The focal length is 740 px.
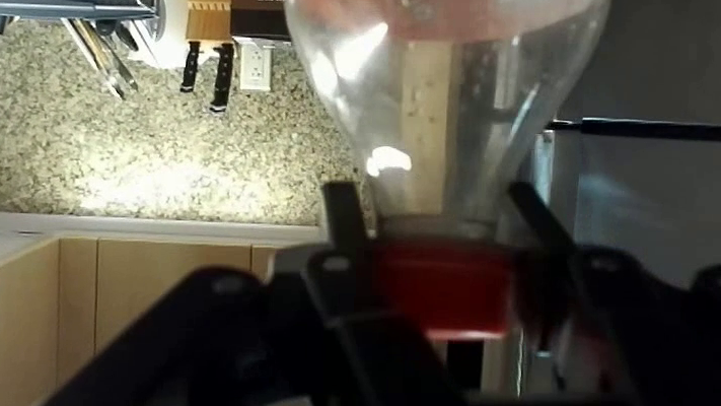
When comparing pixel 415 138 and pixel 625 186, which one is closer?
pixel 415 138

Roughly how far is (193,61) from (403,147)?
51.54 inches

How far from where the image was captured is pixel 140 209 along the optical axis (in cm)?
169.7

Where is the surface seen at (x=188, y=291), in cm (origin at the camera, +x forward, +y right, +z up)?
(11.6, -2.7, -1.4)

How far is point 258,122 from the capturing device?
1666 mm

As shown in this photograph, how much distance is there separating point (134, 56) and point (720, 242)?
115.0 centimetres

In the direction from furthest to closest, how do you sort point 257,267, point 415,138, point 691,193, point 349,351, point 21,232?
point 21,232 > point 257,267 > point 691,193 > point 415,138 > point 349,351

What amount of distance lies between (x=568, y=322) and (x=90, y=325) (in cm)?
139.5

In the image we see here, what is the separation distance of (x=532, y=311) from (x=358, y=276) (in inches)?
1.62

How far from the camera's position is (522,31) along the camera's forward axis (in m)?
0.139

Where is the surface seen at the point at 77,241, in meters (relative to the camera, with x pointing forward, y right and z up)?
(1.393, -0.544, -0.073)

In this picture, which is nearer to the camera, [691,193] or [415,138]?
[415,138]

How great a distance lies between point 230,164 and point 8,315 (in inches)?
25.34

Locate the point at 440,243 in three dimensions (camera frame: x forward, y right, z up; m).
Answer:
(0.151, 0.016, -0.008)

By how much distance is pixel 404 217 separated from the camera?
0.506 ft

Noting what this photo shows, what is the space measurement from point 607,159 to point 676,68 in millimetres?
135

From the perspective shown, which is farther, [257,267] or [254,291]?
[257,267]

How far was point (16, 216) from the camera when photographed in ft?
5.419

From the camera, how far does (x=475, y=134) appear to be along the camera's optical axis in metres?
0.146

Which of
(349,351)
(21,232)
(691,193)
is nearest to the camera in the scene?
(349,351)

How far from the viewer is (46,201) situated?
1677 millimetres

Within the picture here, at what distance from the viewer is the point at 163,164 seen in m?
1.677

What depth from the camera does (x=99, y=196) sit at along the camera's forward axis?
5.527 feet
